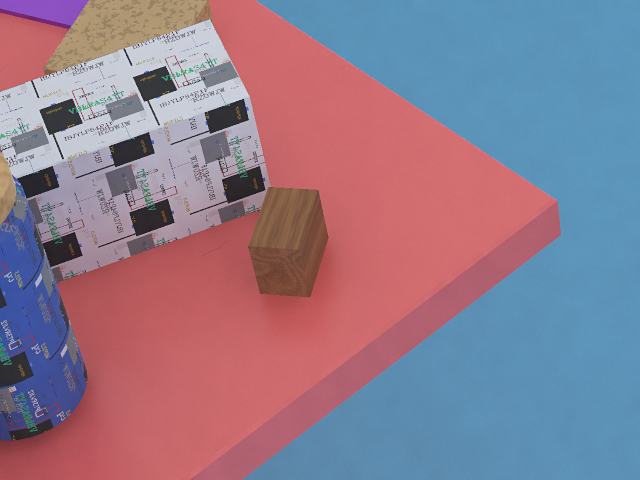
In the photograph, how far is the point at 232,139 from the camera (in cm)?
109.5

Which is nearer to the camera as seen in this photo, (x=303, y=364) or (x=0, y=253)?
(x=0, y=253)

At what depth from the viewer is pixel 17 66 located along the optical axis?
1.25 meters

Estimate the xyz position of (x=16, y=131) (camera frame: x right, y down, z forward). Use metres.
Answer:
(-0.155, -0.056, 1.087)

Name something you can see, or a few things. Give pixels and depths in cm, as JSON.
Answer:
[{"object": "block", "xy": [288, 241], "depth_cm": 106.6}]

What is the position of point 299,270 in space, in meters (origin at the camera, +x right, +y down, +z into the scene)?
(-0.010, 0.015, 1.073)

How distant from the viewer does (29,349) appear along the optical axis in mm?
1005

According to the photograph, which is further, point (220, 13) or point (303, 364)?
point (220, 13)

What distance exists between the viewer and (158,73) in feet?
3.62

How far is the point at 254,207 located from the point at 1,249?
206 mm

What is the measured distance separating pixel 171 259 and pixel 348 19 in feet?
3.65

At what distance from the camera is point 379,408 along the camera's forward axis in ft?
6.02

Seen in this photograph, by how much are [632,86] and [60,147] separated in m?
1.09

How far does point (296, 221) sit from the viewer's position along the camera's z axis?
3.528 ft

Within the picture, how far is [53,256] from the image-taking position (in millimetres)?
1107

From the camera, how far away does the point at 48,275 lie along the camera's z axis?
1004 mm

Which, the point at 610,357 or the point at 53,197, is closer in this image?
the point at 53,197

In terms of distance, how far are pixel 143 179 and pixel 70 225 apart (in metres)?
0.04
